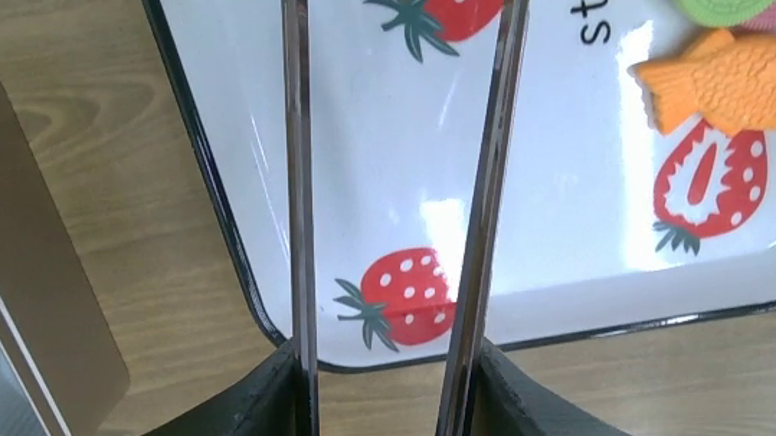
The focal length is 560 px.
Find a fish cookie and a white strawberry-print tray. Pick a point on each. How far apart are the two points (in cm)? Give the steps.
Fish cookie: pixel (752, 81), depth ~ 20.1 cm
White strawberry-print tray: pixel (634, 228), depth ~ 24.4 cm
Gap in the image plane ~ 5.5 cm
Depth gap = 24.4 - 20.1 = 4.3 cm
Total distance = sqrt(gap in the image plane**2 + depth gap**2) = sqrt(5.5**2 + 4.3**2) = 7.0 cm
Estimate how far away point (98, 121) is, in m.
0.24
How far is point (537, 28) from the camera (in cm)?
21.3
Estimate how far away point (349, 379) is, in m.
0.29
